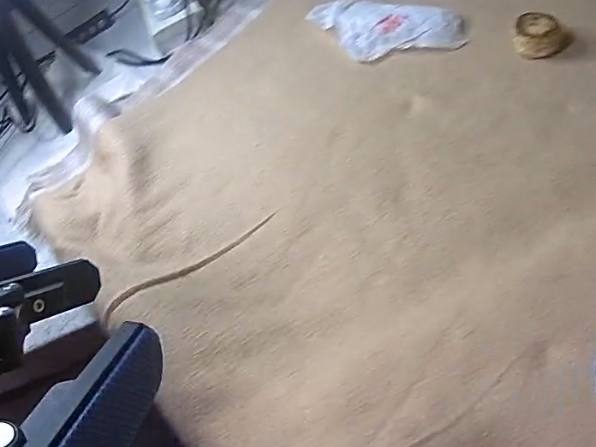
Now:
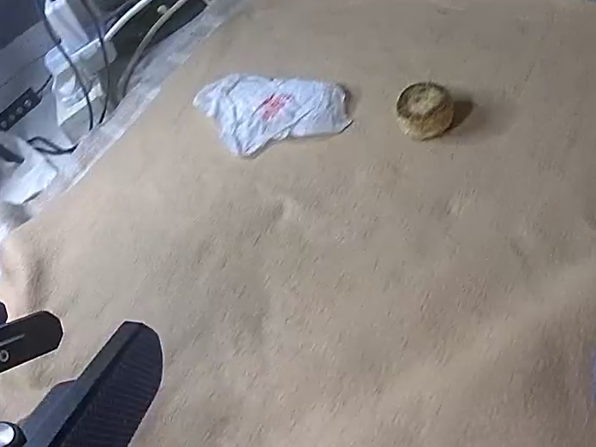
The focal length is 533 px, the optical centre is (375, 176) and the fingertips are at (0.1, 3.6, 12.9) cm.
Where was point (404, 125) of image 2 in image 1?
[520, 44]
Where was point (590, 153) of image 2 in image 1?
out of view
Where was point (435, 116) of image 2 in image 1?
[549, 37]
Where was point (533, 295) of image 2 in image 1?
out of view
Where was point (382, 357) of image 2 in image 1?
[525, 218]
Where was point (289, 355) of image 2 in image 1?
[435, 218]
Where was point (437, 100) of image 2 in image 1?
[549, 26]
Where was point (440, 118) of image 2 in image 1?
[552, 41]
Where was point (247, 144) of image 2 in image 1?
[367, 52]
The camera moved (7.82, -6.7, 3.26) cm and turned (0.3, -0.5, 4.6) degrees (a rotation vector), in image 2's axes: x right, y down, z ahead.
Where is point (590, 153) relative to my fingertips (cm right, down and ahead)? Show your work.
Match in image 1: out of view, so can't triangulate
Estimated depth ~ 27.7 cm
Right of the camera ~ 11.9 cm
Down from the camera ~ -1.3 cm
From the fingertips = (right, down, depth) - fingertips = (11.9, -1.3, 27.7) - (0.1, 3.6, 12.9) = (11.8, -4.9, 14.8) cm
Between the fingers? no
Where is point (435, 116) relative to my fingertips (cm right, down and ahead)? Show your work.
Match in image 1: (549, 37)
Lens distortion: too large to triangulate
Estimated depth ~ 30.6 cm
Right of the camera = (x - centre x) * depth / focal length = (435 - 375) * 30.6 / 533 = 3.4 cm
Down from the camera = (y - centre y) * depth / focal length = (116 - 176) * 30.6 / 533 = -3.4 cm
From the fingertips = (right, down, depth) - fingertips = (3.4, -3.4, 30.6) - (0.1, 3.6, 12.9) = (3.3, -7.0, 17.7) cm
Between the fingers? no
